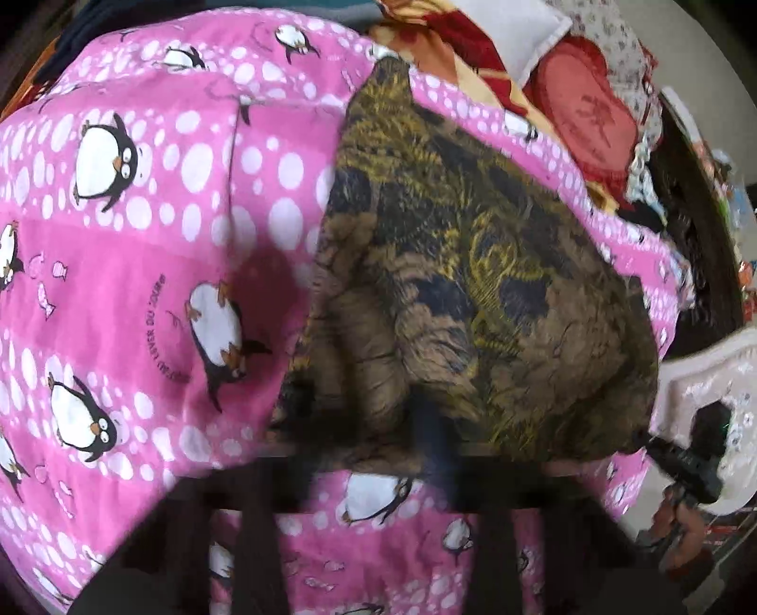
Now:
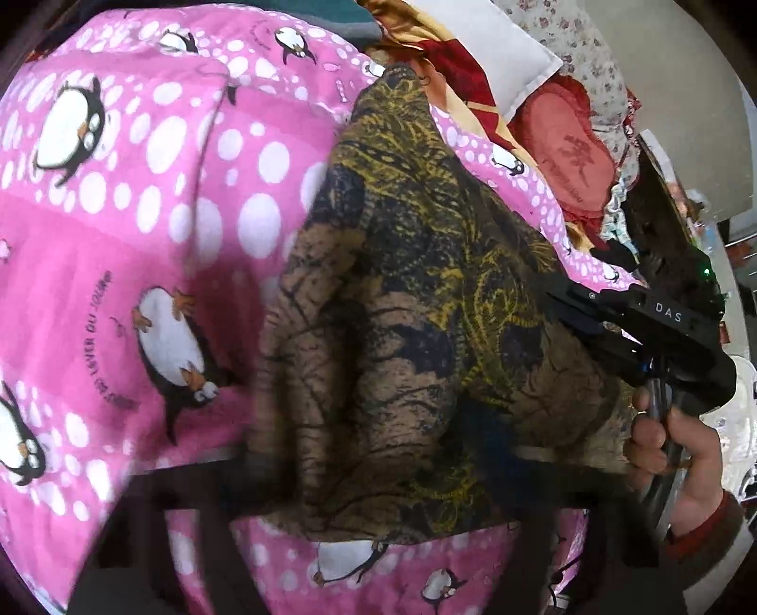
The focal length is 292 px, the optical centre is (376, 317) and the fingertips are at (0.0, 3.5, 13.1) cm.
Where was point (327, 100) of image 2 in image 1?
[336, 91]
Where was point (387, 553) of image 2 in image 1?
[409, 498]
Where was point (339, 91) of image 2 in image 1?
[346, 80]
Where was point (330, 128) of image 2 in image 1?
[334, 133]
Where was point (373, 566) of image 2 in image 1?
[395, 510]
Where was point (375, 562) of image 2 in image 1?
[398, 506]
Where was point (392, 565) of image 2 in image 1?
[414, 510]
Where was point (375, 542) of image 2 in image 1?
[398, 485]
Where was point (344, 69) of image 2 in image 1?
[348, 58]
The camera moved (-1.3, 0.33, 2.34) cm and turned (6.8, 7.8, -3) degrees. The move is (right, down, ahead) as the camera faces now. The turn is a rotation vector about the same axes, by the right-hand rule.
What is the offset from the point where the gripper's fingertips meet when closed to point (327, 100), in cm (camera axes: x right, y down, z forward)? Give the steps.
In image 1: (336, 91)
Lens distortion: too large to triangulate
Depth ~ 18.1 cm
Right of the camera ~ -3.8 cm
Down from the camera ~ -17.2 cm
Offset = (right, down, depth) - fingertips = (-3.8, -17.2, 18.1) - (0.0, 3.5, 13.1) = (-3.8, -20.7, 5.0) cm
Between the fingers? no
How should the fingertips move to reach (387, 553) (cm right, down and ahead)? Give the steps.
In image 1: (409, 498)
Lens distortion: significant, but it mostly cancels in the depth
With the camera's turn undone = (409, 498) rotated by (-6.8, -7.8, 3) degrees = (359, 550)
Parallax in x = 359 - 387 = -28 px
Pixels from centre = 359 - 376 = -17 px
Depth = (focal length * move right - pixels from centre * move ahead) / parallax = (292 * (-1.3) - (-17) * 2.34) / (-28) = (-379.6 - (-39.78)) / (-28) = -339.82 / (-28) = 12.1 cm
Right of the camera ~ 0.6 cm
Down from the camera ~ 12.9 cm
Offset = (right, down, depth) - fingertips = (0.6, 12.9, 12.1) - (0.0, 3.5, 13.1) = (0.6, 9.4, -1.0) cm
Between the fingers? no
